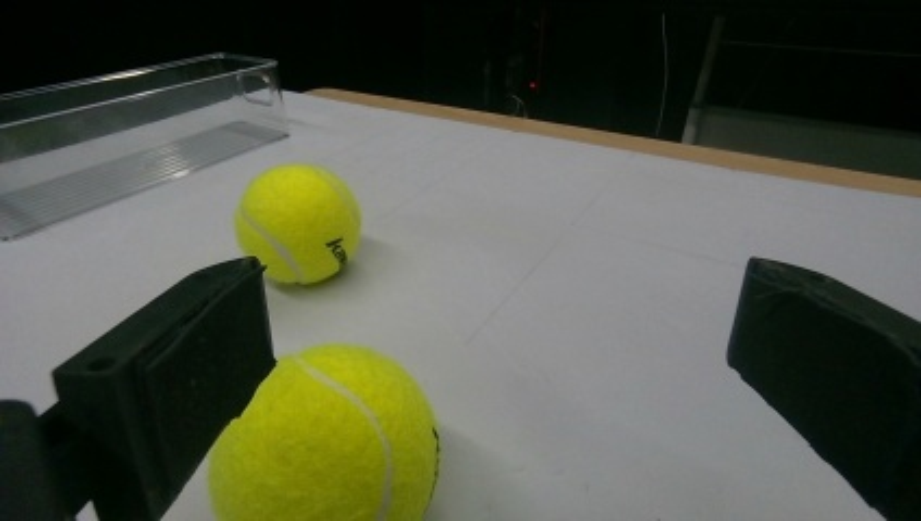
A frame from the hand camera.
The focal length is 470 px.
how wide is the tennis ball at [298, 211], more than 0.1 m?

no

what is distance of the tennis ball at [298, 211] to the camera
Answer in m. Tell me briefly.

It's 0.236 m away.

